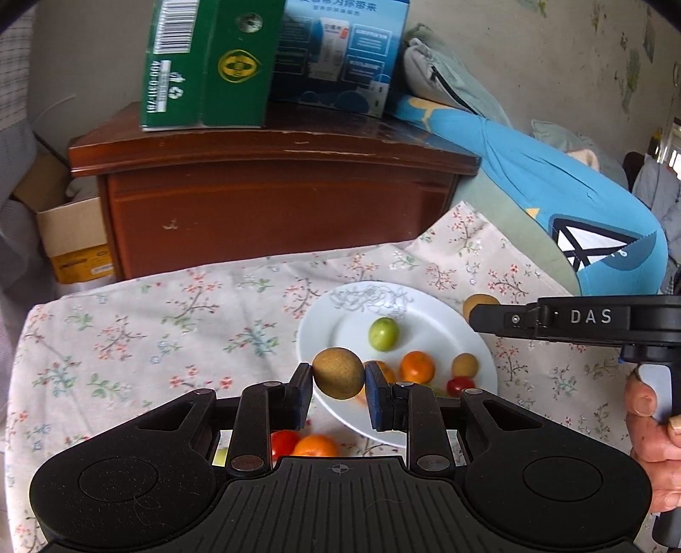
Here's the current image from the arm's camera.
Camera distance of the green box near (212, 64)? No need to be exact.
I'd estimate 20 cm.
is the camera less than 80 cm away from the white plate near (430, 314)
yes
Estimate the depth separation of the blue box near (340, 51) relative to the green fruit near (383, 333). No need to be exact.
About 13 cm.
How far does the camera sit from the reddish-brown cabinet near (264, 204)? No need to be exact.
32 cm or so.
